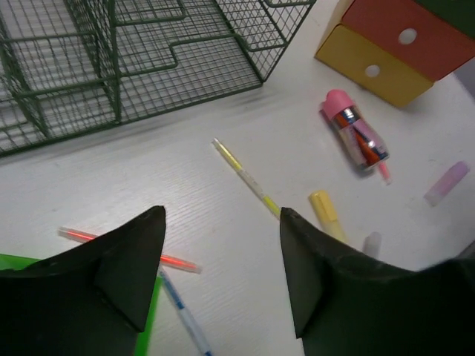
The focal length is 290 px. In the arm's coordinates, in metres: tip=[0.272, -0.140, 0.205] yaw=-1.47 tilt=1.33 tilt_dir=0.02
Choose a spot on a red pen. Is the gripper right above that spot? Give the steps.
Red pen: at (180, 263)
Spot straight below the gripper: (172, 265)
Error right in the picture ≈ 0.008 m
Error up in the picture ≈ 0.002 m
Picture right, in the arm's axes = (cos(yaw), sin(yaw)) = (cos(-1.47), sin(-1.47)) = (0.101, -0.995)
Picture up, in the arm's axes = (-sin(yaw), cos(yaw)) = (0.995, 0.101)
Move = error right · picture right + error up · picture up = 0.008 · (0.101, -0.995) + 0.002 · (0.995, 0.101) = (0.003, -0.008) m
New position = tip + move = (0.272, -0.140) + (0.003, -0.008) = (0.275, -0.148) m
Distance to move = √(0.003² + (-0.008)²) = 0.009 m
Lined up (within 0.02 m)? 0.009 < 0.02, so yes
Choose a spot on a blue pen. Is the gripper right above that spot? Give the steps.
Blue pen: at (182, 315)
Spot straight below the gripper: (172, 265)
Error right in the picture ≈ 0.014 m
Error up in the picture ≈ -0.050 m
Picture right, in the arm's axes = (cos(yaw), sin(yaw)) = (cos(-1.47), sin(-1.47)) = (0.101, -0.995)
Picture up, in the arm's axes = (-sin(yaw), cos(yaw)) = (0.995, 0.101)
Move = error right · picture right + error up · picture up = 0.014 · (0.101, -0.995) + (-0.050) · (0.995, 0.101) = (-0.048, -0.019) m
New position = tip + move = (0.272, -0.140) + (-0.048, -0.019) = (0.224, -0.159) m
Distance to move = √((-0.048)² + (-0.019)²) = 0.052 m
Lined up (within 0.02 m)? 0.052 ≥ 0.02, so no
